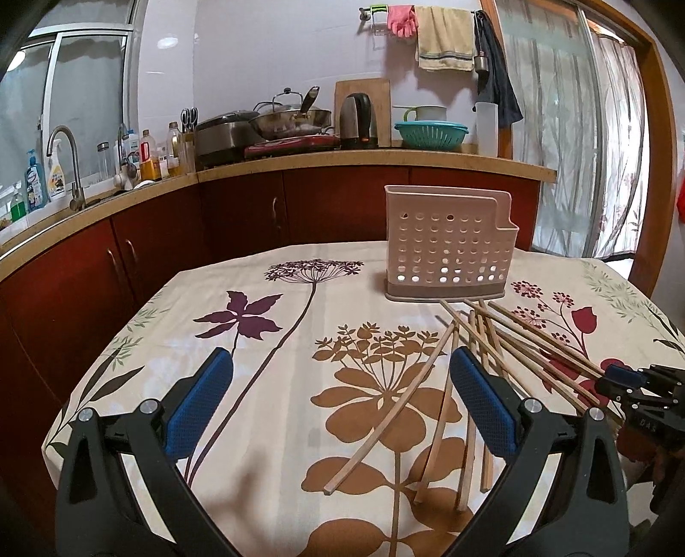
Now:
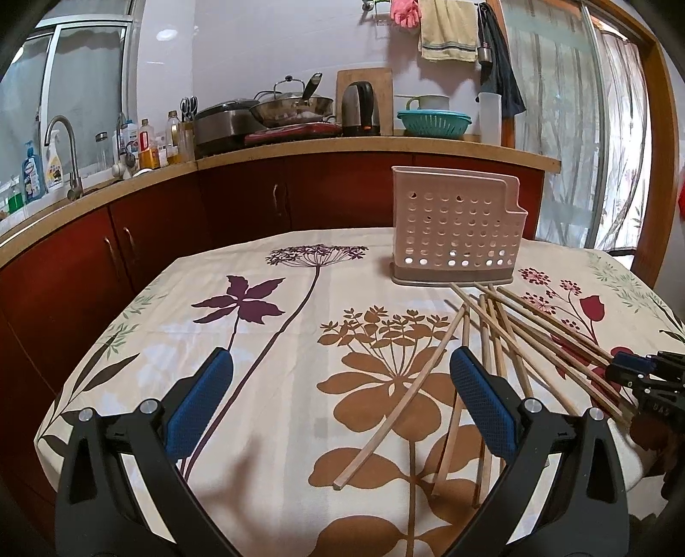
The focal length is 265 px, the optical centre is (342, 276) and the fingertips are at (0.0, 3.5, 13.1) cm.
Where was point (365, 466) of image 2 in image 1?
[354, 473]
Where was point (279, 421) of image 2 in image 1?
[276, 432]
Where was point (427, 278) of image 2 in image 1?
[419, 294]
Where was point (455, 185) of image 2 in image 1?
[446, 204]
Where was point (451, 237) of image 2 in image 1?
[442, 254]
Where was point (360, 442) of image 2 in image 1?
[349, 451]
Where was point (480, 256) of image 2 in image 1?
[471, 273]
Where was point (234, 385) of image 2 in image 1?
[234, 398]
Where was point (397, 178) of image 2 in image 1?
[389, 199]
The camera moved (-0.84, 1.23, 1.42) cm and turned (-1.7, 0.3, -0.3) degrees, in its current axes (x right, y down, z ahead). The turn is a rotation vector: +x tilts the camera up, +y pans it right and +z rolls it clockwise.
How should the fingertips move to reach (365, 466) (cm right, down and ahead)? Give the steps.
Same point in image 1: (354, 473)
Lens distortion: too large to triangulate
Depth by eye ≈ 14.1 cm
Right of the camera ≈ 1.6 cm
Down from the camera ≈ 12.5 cm
From the fingertips = (right, down, depth) - fingertips = (1.6, 12.5, 14.1) - (0.0, 3.5, 13.1) = (1.6, 9.0, 1.0) cm
If I closed now, would that point be between the fingertips? no
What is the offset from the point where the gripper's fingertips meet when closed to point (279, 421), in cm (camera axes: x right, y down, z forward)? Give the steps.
Same point in image 1: (276, 432)
Lens distortion: too large to triangulate
Depth by eye ≈ 17.5 cm
Right of the camera ≈ -4.8 cm
Down from the camera ≈ 11.0 cm
From the fingertips = (right, down, depth) - fingertips = (-4.8, 11.0, 17.5) - (0.0, 3.5, 13.1) = (-4.8, 7.5, 4.4) cm
If I closed now, would that point be between the fingertips? no
